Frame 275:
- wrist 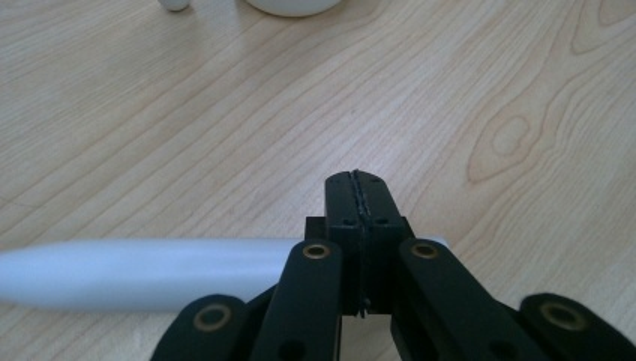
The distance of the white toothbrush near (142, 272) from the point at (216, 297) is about 6 cm.
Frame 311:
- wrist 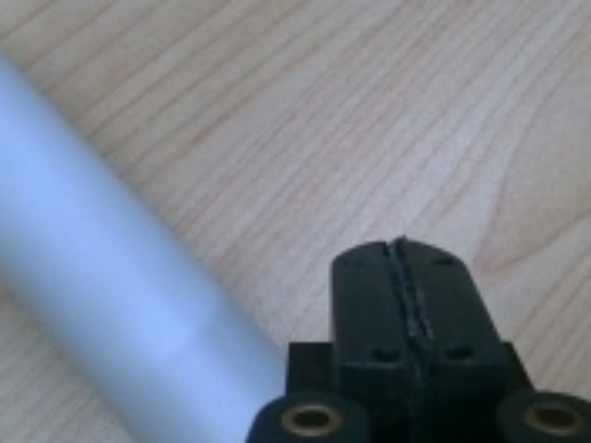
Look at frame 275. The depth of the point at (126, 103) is 15 cm.
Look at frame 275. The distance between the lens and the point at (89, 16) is 17 cm.
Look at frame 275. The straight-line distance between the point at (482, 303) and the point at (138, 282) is 11 cm.
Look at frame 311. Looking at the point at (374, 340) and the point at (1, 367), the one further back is the point at (1, 367).
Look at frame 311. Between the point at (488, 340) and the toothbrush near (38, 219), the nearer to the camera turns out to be the point at (488, 340).
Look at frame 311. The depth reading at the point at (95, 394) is 12 cm.
